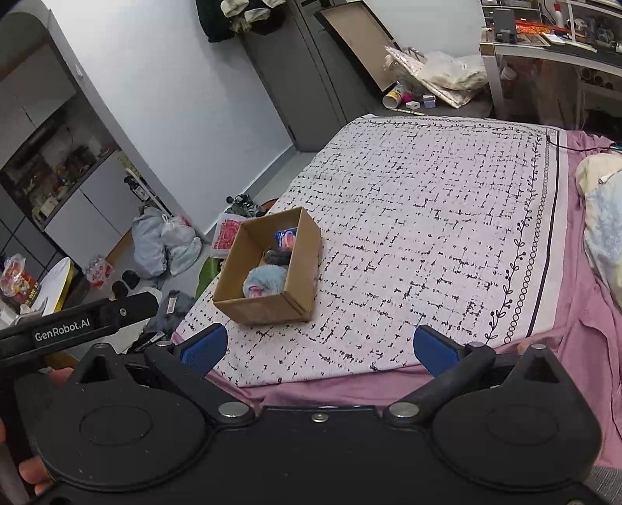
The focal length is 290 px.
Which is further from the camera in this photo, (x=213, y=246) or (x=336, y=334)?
(x=213, y=246)

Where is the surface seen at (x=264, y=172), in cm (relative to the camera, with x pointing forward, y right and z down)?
(181.4, -35.4, -54.7)

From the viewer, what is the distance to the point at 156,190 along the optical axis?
143.5cm

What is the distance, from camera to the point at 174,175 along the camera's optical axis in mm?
1363

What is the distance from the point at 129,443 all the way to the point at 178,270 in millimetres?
1697

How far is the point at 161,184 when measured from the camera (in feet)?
4.390

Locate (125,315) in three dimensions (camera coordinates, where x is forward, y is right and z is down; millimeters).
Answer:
(141, -114, 35)

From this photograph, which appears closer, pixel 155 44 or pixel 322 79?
pixel 155 44

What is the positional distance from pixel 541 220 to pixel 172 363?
0.552m

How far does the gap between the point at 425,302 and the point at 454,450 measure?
395 millimetres

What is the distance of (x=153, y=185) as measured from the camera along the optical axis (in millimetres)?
1403

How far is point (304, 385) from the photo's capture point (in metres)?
0.402

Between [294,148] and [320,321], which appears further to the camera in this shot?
[294,148]

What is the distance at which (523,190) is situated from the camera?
0.455 m

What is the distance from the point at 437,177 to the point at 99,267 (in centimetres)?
248.6

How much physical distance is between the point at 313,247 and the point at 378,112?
27.70 inches

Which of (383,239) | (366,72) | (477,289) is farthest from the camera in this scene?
(366,72)

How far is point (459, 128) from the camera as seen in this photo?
663 millimetres

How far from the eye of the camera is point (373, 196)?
0.620m

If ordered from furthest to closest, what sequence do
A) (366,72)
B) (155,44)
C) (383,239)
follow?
(155,44) → (366,72) → (383,239)

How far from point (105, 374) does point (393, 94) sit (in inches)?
44.86

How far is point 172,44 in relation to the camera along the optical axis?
3.539 feet

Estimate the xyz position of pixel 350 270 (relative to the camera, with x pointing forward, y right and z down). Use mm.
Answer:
(523, 57, 26)
